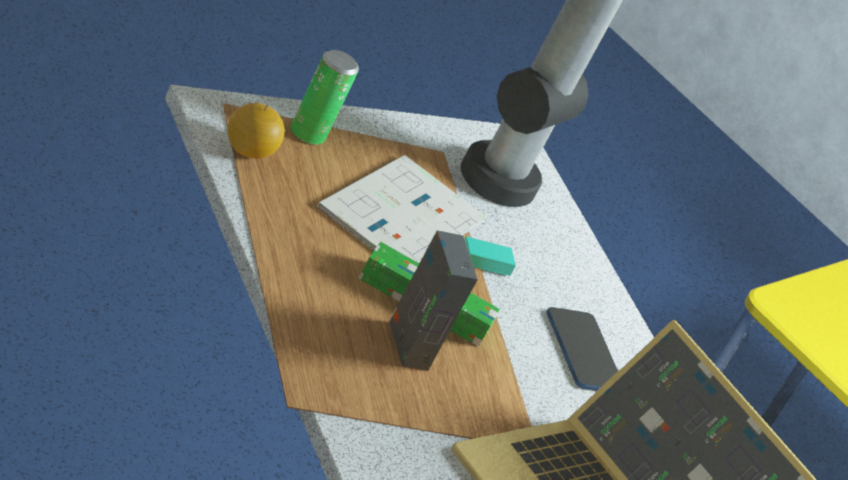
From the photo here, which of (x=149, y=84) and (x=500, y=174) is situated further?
(x=149, y=84)

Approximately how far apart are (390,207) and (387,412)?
425 mm

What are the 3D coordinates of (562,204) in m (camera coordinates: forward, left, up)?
(3.498, -0.203, 0.052)

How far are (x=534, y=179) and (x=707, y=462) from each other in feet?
2.078

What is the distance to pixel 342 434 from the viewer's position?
2888 mm

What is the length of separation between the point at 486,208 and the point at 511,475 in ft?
1.893

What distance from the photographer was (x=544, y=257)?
3369 millimetres

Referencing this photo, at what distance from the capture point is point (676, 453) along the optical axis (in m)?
2.994

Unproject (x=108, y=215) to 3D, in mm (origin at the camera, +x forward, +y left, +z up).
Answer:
(4619, 612, 47)

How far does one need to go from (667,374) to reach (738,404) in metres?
0.106

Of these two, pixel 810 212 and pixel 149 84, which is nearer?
pixel 149 84

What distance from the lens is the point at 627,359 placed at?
3255 millimetres

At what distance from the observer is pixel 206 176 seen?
3207 mm

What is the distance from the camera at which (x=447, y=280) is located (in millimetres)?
2954

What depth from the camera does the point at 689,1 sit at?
5888 mm

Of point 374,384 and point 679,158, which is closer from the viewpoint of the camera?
point 374,384

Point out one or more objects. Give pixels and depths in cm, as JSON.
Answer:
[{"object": "block", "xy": [491, 256], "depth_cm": 327.1}, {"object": "box", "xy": [432, 300], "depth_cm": 298.4}]

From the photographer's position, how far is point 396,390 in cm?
299.3
